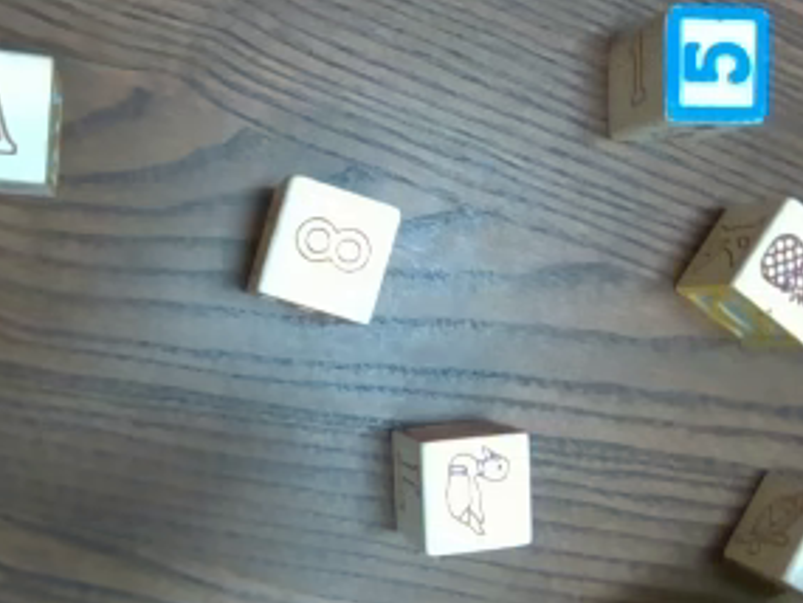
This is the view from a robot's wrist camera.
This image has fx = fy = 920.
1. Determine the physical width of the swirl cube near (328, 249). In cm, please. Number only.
3.2
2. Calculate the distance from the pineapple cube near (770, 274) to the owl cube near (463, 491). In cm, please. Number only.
10.5
